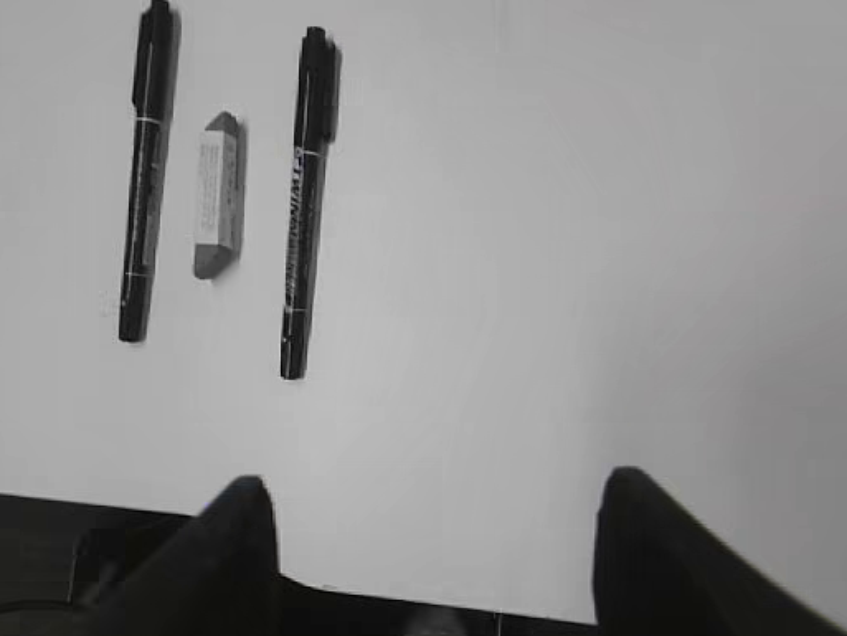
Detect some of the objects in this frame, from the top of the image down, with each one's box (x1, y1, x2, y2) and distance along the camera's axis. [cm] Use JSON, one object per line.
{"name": "black marker pen", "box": [119, 0, 173, 342], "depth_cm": 32.5}
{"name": "black marker pen", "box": [281, 26, 337, 380], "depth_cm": 31.6}
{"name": "eraser", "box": [193, 112, 243, 279], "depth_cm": 31.5}

